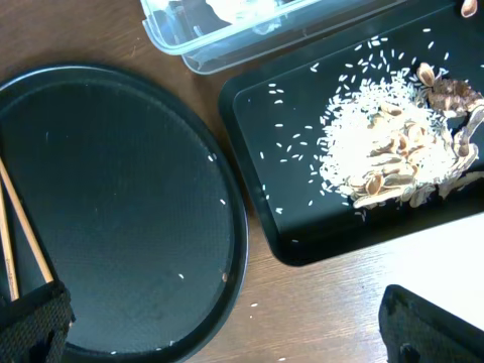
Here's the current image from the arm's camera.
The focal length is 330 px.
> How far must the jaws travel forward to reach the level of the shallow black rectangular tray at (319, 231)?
21.4 cm.
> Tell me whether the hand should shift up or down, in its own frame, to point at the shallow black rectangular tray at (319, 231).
Down.
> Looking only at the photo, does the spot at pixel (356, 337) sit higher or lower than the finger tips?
Lower.
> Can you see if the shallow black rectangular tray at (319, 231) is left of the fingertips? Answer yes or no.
No.
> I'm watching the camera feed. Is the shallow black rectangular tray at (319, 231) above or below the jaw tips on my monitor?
Above.
